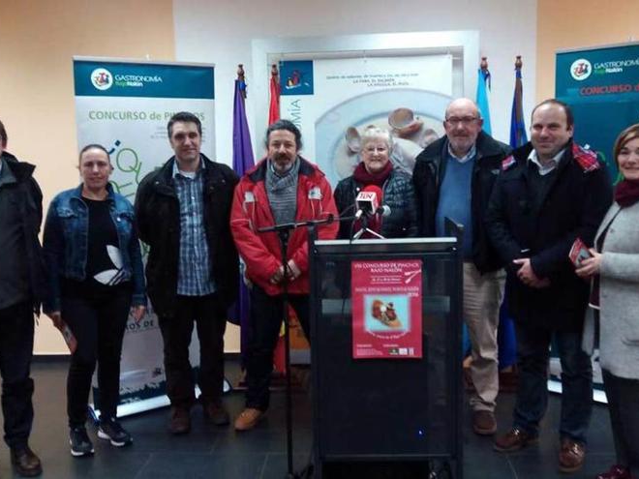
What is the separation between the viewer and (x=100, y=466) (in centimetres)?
295

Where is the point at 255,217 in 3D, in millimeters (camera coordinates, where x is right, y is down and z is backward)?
(-338, -117, -3089)

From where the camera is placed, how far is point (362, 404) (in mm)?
2133

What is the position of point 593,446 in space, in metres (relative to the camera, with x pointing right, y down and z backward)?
(1.41, 1.06, -3.03)

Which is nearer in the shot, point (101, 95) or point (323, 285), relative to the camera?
point (323, 285)

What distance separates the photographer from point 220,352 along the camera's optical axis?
11.1 feet

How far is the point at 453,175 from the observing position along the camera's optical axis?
3089mm

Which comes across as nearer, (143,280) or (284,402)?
(143,280)

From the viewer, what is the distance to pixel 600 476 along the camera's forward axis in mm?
2643

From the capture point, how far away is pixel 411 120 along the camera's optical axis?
4.16 meters

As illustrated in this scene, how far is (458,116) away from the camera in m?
2.95

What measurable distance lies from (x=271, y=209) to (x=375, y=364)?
124 cm

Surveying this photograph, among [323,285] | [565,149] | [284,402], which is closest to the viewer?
[323,285]

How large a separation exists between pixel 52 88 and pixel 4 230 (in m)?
2.28

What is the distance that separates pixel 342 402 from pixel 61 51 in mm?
3700

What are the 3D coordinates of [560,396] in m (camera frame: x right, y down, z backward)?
(1.55, 1.01, -3.80)

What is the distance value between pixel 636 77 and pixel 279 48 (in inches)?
90.7

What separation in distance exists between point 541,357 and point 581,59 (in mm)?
1791

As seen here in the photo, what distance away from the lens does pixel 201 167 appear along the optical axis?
127 inches

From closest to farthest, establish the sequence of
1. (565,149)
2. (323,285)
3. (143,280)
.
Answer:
(323,285)
(565,149)
(143,280)

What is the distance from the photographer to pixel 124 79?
3.46 m

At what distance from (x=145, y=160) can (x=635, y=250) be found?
265 cm

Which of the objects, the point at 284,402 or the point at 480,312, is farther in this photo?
the point at 284,402
